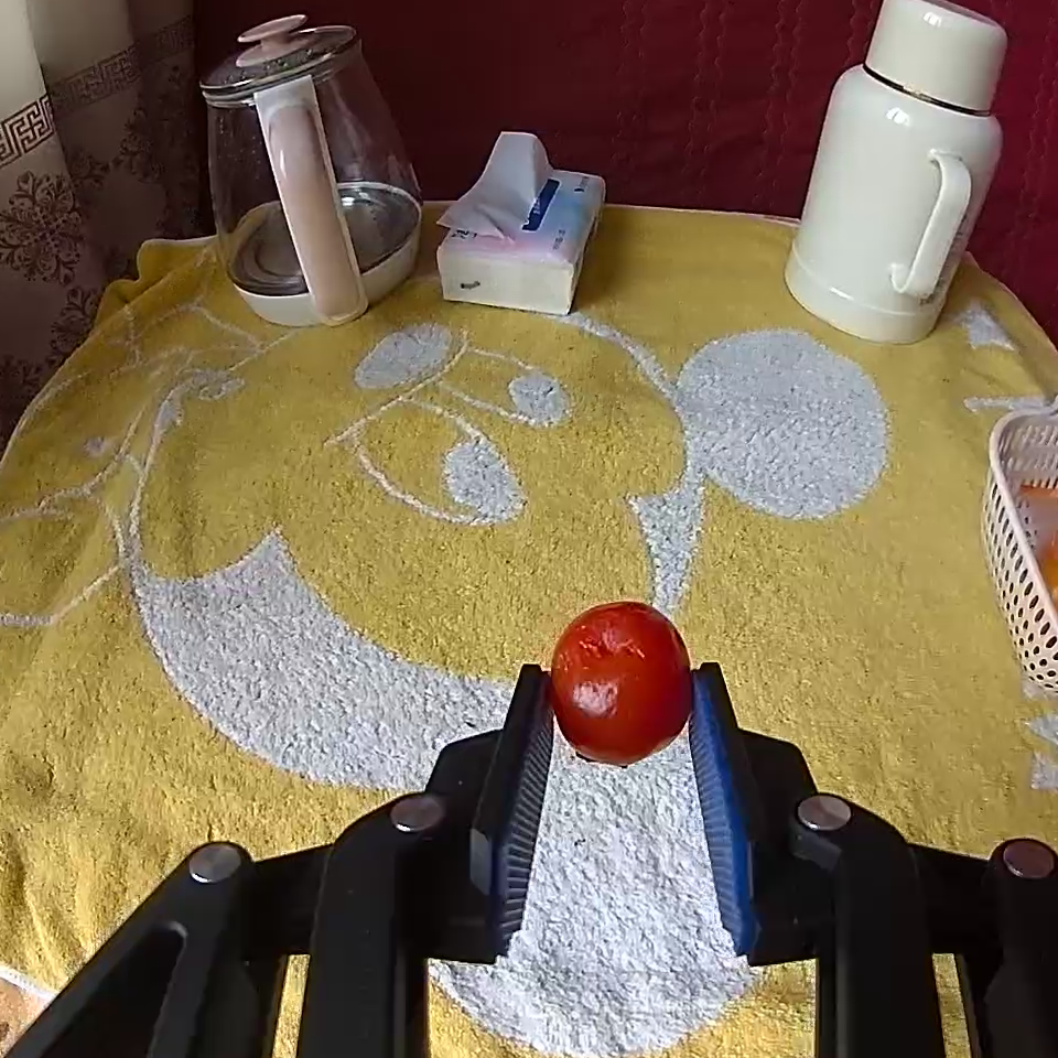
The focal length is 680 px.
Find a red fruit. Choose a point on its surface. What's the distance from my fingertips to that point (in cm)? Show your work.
Where the fingertips would meet: pixel (617, 686), depth ~ 13.1 cm
Red fruit: pixel (623, 677), depth ~ 11.1 cm
Forward = object depth - fingertip depth = 11.1 - 13.1 = -2.0 cm
Right of the fingertips ~ 0.1 cm
Down from the fingertips ~ -0.7 cm
Total distance = sqrt(forward**2 + right**2 + down**2) = sqrt((-2.0)**2 + 0.1**2 + (-0.7)**2) = 2.1 cm
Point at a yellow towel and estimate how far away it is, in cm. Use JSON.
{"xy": [261, 562], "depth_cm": 31.3}
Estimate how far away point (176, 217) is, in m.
0.770
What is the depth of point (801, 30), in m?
0.708
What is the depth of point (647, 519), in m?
0.345
